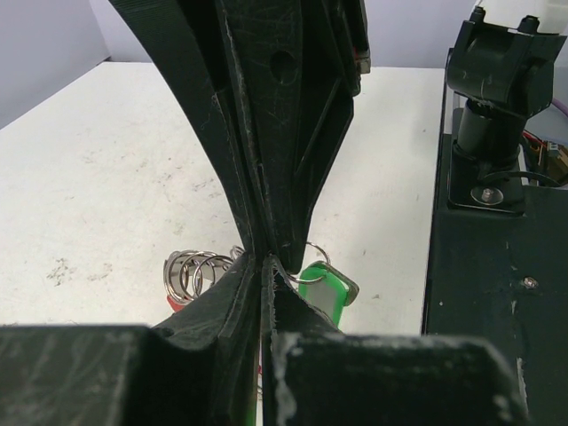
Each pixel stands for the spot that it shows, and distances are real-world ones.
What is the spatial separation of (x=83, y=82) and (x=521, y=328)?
2.734ft

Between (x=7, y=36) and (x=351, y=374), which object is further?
(x=7, y=36)

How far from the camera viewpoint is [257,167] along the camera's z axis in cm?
13.3

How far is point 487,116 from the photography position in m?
0.393

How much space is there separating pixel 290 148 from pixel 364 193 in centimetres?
31.3

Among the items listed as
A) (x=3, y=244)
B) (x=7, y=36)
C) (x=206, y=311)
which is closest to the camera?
(x=206, y=311)

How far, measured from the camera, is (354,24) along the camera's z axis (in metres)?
0.150

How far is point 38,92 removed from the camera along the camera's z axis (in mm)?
742

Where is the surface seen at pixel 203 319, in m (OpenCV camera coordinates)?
(-0.017, 0.023, 0.082)

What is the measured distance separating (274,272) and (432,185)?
355mm

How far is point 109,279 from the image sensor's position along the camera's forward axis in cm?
37.2

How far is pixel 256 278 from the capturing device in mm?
113

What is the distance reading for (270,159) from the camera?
13.0cm

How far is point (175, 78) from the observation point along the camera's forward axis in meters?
0.124

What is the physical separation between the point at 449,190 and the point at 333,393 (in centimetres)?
41.4

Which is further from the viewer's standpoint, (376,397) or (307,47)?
(307,47)

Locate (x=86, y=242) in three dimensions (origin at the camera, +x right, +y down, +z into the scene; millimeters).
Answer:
(-217, 33, 414)
